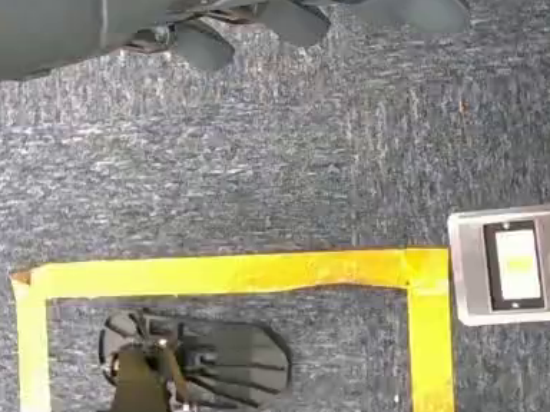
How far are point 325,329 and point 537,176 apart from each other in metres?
0.278

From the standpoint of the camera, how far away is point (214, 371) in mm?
722

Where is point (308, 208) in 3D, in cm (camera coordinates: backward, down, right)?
(-69.8, 0.2, 3.8)

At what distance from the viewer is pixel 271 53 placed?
0.703 metres

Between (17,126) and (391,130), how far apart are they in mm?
477

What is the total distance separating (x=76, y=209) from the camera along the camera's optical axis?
783 mm

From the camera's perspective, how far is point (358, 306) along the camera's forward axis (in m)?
0.686

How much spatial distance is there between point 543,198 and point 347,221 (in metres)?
0.203

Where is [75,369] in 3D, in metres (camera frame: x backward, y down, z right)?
(-0.795, 0.206, -0.250)

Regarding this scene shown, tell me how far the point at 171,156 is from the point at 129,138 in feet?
0.198

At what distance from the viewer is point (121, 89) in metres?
0.759

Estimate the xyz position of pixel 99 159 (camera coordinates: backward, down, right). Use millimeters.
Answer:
(-771, -58, -216)

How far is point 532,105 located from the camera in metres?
0.629

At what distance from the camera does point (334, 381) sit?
0.697 meters

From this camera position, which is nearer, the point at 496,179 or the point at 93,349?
the point at 496,179

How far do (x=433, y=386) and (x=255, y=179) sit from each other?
0.972ft

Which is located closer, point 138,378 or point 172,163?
point 138,378

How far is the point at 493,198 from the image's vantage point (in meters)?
0.642

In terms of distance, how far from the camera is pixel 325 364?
2.293 ft

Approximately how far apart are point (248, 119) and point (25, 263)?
352 millimetres

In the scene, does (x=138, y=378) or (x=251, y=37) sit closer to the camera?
(x=138, y=378)
